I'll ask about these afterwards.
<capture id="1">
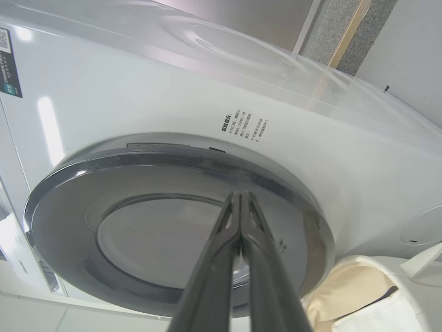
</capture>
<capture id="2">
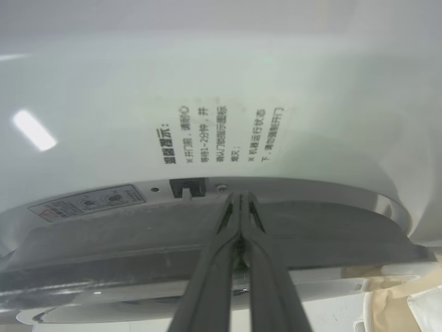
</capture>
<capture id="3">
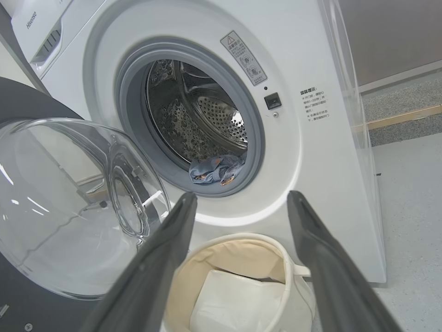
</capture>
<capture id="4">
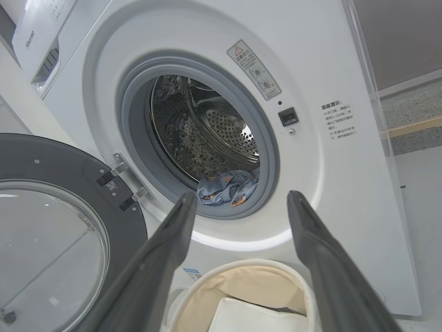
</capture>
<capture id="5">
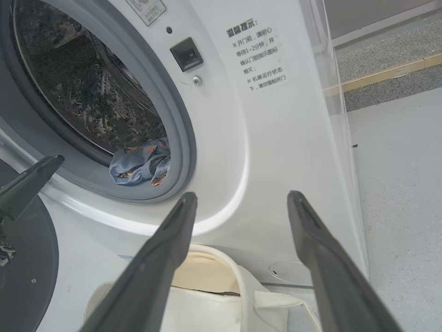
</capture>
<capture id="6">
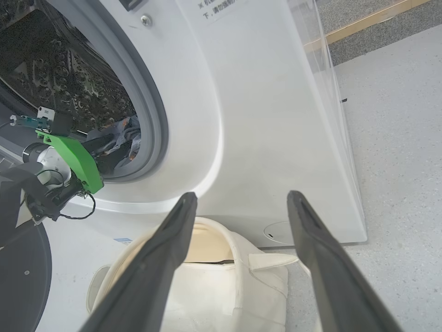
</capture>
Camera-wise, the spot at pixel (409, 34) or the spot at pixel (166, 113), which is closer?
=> Measured from the camera, the closer of the spot at pixel (409, 34) and the spot at pixel (166, 113) is the spot at pixel (166, 113).
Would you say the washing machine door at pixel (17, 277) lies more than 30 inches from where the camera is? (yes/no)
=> no
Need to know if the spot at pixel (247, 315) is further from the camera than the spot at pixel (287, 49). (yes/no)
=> yes
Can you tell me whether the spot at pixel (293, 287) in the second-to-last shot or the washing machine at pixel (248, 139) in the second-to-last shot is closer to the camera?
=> Comparing the spot at pixel (293, 287) in the second-to-last shot and the washing machine at pixel (248, 139) in the second-to-last shot, the smaller distance from the camera belongs to the washing machine at pixel (248, 139) in the second-to-last shot.
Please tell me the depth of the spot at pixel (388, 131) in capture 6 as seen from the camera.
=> The depth of the spot at pixel (388, 131) in capture 6 is 19.3 inches.
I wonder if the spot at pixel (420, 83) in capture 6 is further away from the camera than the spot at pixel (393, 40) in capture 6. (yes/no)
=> no
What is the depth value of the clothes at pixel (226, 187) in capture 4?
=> Looking through the camera, the clothes at pixel (226, 187) in capture 4 is about 21.3 inches away.
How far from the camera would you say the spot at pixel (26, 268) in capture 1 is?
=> Relative to the camera, the spot at pixel (26, 268) in capture 1 sits at a depth of 19.8 inches.
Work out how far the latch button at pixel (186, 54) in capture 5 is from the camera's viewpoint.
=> The latch button at pixel (186, 54) in capture 5 appears at a camera distance of 7.7 inches.
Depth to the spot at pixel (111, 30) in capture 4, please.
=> In camera coordinates, the spot at pixel (111, 30) in capture 4 has a depth of 14.1 inches.
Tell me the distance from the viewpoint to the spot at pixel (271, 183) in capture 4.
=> From the lens, the spot at pixel (271, 183) in capture 4 is about 15.0 inches away.
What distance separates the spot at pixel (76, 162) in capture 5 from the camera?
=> The range from the camera to the spot at pixel (76, 162) in capture 5 is 16.7 inches.
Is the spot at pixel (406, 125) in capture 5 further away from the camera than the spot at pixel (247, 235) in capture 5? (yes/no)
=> yes
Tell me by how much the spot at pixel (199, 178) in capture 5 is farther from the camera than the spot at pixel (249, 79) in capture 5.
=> Along the depth axis, the spot at pixel (199, 178) in capture 5 lies beyond the spot at pixel (249, 79) in capture 5 by 5.6 inches.
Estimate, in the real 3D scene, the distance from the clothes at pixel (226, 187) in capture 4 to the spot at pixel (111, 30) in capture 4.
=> The distance separating the clothes at pixel (226, 187) in capture 4 and the spot at pixel (111, 30) in capture 4 is roughly 14.4 inches.
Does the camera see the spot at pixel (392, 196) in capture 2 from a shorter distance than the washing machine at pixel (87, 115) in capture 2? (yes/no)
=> no
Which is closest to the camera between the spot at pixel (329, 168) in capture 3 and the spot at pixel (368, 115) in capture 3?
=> Comparing the spot at pixel (329, 168) in capture 3 with the spot at pixel (368, 115) in capture 3, the nearer to the camera is the spot at pixel (329, 168) in capture 3.
